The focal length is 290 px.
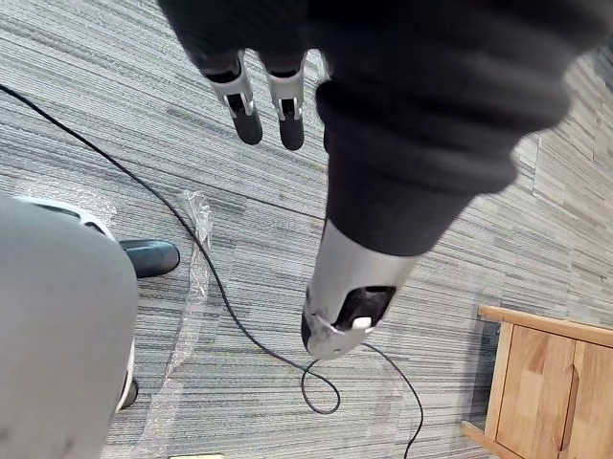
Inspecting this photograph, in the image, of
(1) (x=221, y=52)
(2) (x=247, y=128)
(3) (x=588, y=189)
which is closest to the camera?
(1) (x=221, y=52)

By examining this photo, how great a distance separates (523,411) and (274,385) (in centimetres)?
69.2

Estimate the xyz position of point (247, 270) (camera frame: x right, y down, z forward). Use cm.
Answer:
(-13.6, 6.4, 58.1)

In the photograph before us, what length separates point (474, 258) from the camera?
90.5cm

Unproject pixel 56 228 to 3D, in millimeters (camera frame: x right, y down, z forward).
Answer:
(-138, -6, 154)

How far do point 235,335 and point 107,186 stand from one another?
13.64 inches

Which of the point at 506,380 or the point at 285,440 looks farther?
the point at 506,380

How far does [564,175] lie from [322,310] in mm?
1567

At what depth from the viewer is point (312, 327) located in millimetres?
94

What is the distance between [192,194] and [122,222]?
124 millimetres

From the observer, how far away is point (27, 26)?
0.447 m

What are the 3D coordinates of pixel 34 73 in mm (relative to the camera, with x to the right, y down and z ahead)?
(-448, -264, 452)

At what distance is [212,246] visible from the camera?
0.552 meters

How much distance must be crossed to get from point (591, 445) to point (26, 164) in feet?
3.970

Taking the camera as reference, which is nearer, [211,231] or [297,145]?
[297,145]

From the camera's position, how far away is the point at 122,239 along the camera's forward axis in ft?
1.591

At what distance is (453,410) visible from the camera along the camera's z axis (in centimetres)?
82.6

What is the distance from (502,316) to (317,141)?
29.56 inches

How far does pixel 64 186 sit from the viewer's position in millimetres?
456

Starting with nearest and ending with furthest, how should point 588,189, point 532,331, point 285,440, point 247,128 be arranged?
point 247,128
point 285,440
point 532,331
point 588,189

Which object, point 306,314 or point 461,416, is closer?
point 306,314

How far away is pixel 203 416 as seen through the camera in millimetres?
537

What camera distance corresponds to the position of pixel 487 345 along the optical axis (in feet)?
2.990
